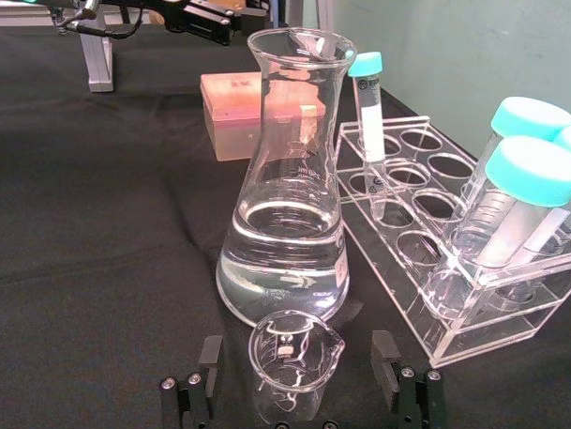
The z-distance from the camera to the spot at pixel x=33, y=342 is 8.0 in.
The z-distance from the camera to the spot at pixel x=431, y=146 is 11.6 in.
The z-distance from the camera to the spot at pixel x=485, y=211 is 6.7 in.
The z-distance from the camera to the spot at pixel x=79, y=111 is 16.1 in.
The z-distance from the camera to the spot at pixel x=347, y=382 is 7.8 in.
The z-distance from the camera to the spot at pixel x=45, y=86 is 17.8 in.
